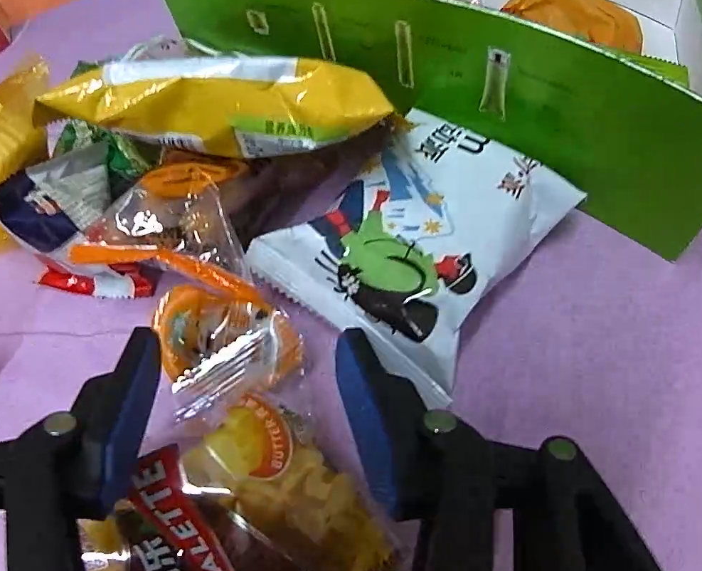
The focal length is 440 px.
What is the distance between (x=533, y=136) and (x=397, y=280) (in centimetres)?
7.6

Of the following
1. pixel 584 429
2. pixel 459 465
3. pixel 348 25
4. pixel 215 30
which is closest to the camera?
pixel 459 465

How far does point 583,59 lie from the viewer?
10.1 centimetres

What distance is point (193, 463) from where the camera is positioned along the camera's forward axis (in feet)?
0.314

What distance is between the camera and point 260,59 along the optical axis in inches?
3.95

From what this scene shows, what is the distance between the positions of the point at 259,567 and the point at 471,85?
0.514ft

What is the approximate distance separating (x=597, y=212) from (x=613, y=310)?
0.123 feet

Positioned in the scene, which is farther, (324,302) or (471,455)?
(324,302)

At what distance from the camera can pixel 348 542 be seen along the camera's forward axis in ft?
0.323

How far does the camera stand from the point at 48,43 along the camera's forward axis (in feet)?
0.899

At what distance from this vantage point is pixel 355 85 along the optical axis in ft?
0.324

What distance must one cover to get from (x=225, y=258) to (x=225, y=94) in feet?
0.155

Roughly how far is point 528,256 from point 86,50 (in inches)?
12.89

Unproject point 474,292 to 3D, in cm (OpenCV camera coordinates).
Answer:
(3.3, 0.2, 11.3)

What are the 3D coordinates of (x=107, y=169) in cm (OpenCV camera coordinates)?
(-9.7, -4.6, 15.1)

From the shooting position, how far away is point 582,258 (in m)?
0.144

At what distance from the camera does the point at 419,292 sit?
11.2 centimetres

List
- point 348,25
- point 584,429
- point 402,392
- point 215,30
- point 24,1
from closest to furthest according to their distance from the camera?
1. point 402,392
2. point 584,429
3. point 348,25
4. point 215,30
5. point 24,1

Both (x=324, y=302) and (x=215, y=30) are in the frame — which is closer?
(x=324, y=302)

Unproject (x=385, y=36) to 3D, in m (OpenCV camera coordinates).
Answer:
(0.016, -0.086, 0.137)

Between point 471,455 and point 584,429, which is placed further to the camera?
point 584,429

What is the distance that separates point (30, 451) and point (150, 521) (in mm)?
41

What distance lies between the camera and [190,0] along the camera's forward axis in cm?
17.1
